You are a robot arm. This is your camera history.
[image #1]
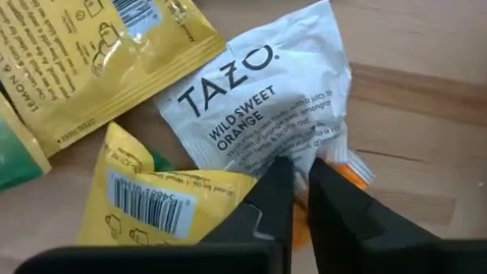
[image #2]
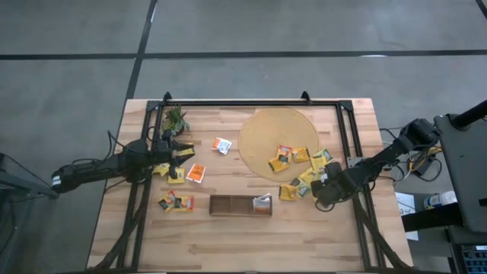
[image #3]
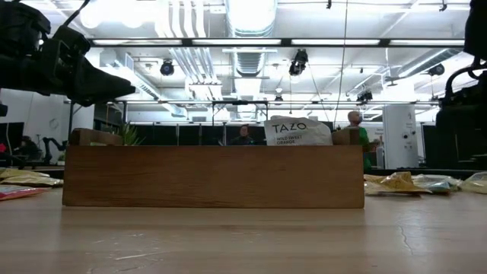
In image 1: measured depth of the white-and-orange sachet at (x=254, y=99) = 10.1cm
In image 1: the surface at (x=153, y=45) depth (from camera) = 10.7cm
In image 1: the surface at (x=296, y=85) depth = 9.8cm
